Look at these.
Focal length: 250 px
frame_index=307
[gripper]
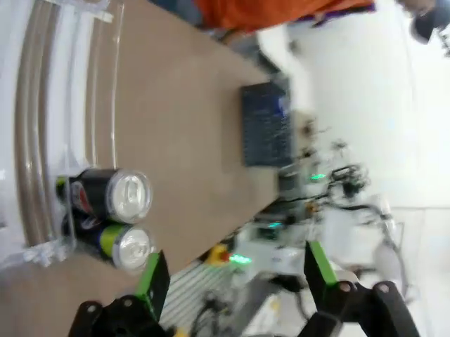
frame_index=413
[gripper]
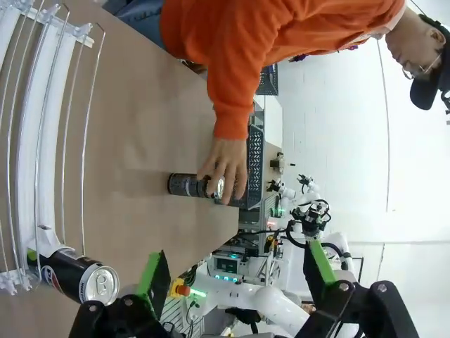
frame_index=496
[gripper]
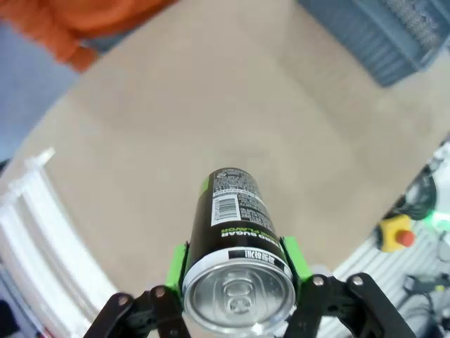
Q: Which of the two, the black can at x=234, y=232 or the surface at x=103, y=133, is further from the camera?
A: The farther one is the surface at x=103, y=133.
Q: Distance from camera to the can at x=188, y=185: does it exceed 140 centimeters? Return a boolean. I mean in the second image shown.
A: False
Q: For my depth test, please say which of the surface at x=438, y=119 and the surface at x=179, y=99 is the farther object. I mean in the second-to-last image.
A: It would be the surface at x=438, y=119.
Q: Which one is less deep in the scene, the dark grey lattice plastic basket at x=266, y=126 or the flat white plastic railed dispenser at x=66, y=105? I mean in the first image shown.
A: That's the flat white plastic railed dispenser.
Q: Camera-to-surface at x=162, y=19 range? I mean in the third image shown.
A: Looks like 43.0 centimeters.
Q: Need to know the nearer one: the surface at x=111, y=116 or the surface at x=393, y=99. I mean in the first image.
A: The surface at x=111, y=116 is nearer the lens.
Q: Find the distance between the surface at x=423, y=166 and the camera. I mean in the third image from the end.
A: Estimated at 338.7 centimeters.
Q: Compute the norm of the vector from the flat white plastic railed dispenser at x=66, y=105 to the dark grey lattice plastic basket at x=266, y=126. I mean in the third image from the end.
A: That's roughly 62.5 centimeters.
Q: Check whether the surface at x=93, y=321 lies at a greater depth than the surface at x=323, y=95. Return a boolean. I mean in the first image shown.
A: False
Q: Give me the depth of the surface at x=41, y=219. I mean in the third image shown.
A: Estimated at 41.4 centimeters.
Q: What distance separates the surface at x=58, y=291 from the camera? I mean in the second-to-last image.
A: I'd say 31.1 centimeters.
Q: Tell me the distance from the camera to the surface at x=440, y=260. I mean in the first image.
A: 332.3 centimeters from the camera.
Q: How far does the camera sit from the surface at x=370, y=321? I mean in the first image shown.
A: 8.7 centimeters, roughly.
